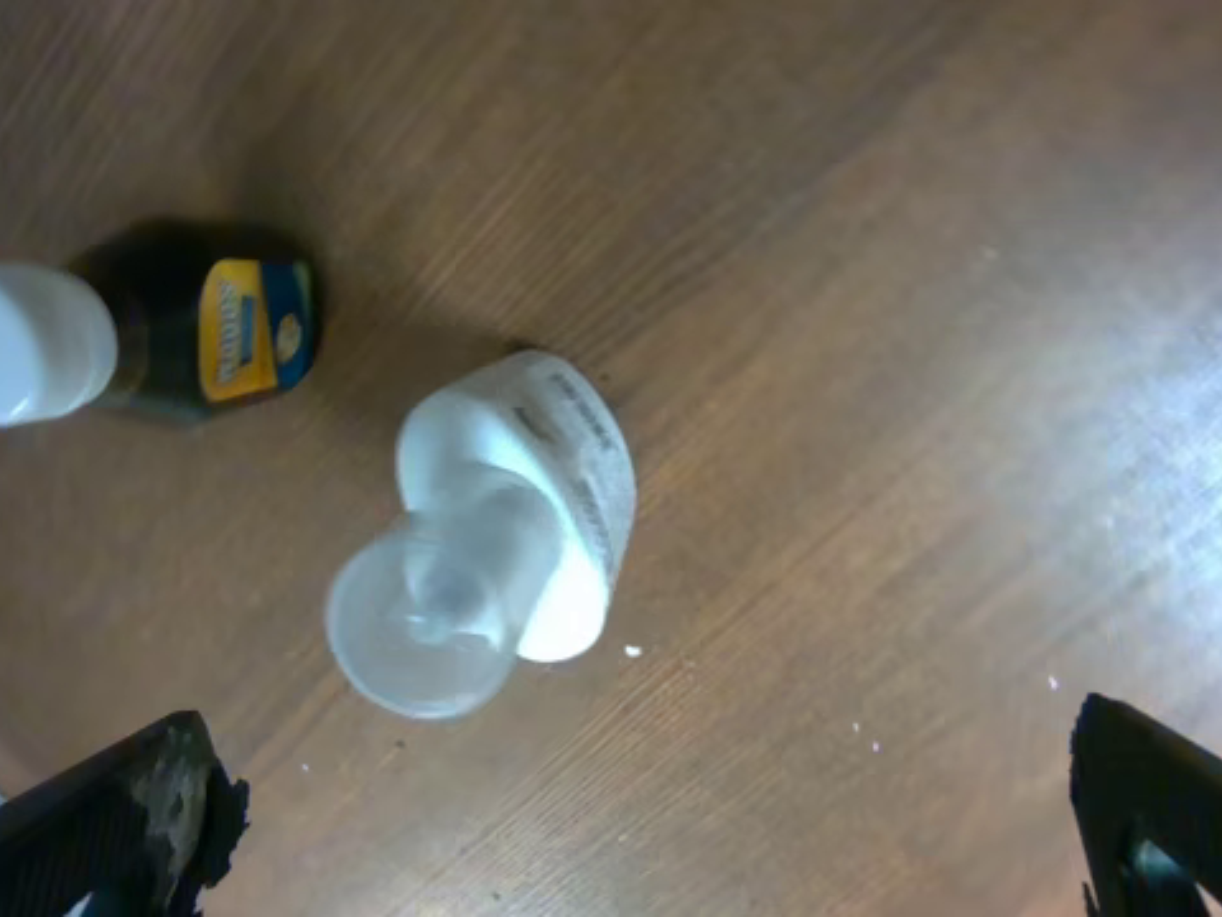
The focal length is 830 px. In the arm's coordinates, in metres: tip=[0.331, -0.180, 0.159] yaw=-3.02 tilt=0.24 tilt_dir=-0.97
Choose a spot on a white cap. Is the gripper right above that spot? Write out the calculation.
White cap: pixel (11, 327)
Spot straight below the gripper: (673, 453)
Error right in the picture ≈ -0.118 m
Error up in the picture ≈ 0.044 m
Picture right, in the arm's axes = (cos(yaw), sin(yaw)) = (cos(-3.02), sin(-3.02)) = (-0.993, -0.121)
Picture up, in the arm's axes = (-sin(yaw), cos(yaw)) = (0.121, -0.993)
Move = error right * picture right + error up * picture up = -0.118 * (-0.993, -0.121) + 0.044 * (0.121, -0.993) = (0.122, -0.029) m
New position = tip + move = (0.331, -0.180) + (0.122, -0.029) = (0.453, -0.209) m
Length of the move = sqrt(0.122^2 + (-0.029)^2) = 0.125 m
Lined up (within 0.02 m)? 0.125 >= 0.02, so no
